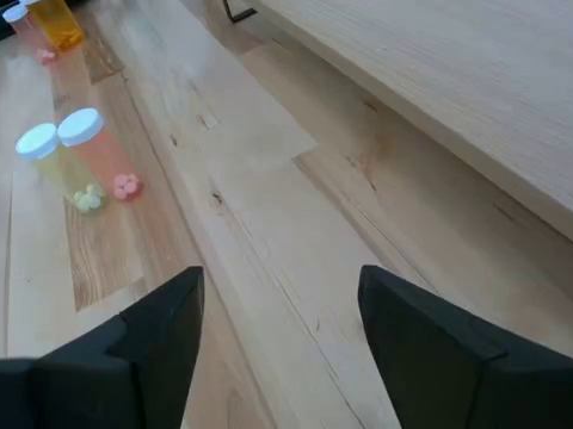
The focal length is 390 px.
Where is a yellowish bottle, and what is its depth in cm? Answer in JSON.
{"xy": [65, 172], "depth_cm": 24.8}
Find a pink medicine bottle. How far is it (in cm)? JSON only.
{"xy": [85, 136], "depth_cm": 22.3}
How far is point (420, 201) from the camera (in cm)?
20.2
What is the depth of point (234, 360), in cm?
17.8
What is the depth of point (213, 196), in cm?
24.9
